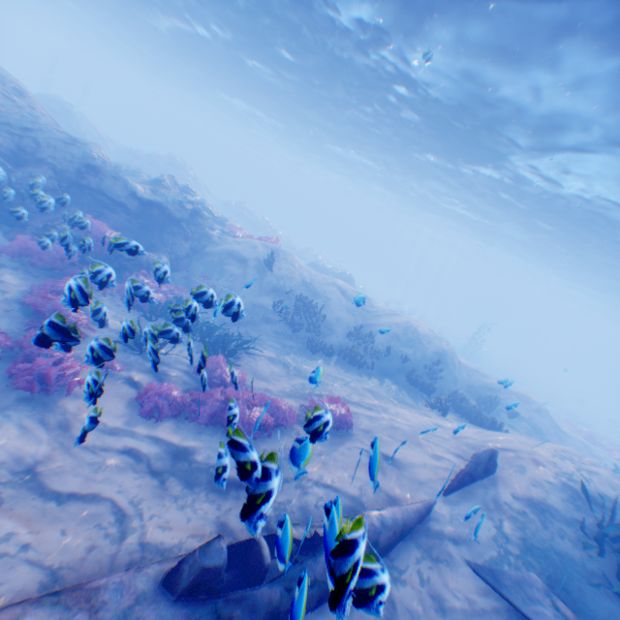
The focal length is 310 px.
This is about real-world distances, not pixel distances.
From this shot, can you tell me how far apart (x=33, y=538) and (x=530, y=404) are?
1965 centimetres

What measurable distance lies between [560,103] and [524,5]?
4101 millimetres

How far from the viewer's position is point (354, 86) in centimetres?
1695

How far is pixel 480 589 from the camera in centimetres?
549

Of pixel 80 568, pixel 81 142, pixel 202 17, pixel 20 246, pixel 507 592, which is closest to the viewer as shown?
pixel 80 568

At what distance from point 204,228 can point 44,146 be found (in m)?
6.54

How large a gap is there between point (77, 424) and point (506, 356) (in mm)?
55906

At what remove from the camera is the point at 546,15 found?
25.8 feet

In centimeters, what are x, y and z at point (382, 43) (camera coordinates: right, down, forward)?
(284, -1049, 1219)

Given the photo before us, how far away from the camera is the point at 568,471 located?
26.8 ft

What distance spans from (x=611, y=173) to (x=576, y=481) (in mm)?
12704

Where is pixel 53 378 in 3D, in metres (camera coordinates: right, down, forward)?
(-5.42, 1.44, 6.56)

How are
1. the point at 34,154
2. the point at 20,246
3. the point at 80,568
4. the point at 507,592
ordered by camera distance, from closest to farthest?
the point at 80,568 < the point at 507,592 < the point at 20,246 < the point at 34,154

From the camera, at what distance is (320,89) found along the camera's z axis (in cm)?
1966

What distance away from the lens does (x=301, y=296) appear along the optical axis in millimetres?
15805

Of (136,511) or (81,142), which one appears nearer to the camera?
(136,511)

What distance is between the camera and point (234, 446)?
2.96 m

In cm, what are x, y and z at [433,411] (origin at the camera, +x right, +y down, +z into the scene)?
(484, 396, 1214)

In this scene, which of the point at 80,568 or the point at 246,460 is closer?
the point at 246,460

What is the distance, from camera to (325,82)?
18266mm

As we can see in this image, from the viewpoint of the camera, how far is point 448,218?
3869 cm

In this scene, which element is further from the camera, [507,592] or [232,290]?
[232,290]

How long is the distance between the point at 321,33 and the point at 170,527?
716 inches
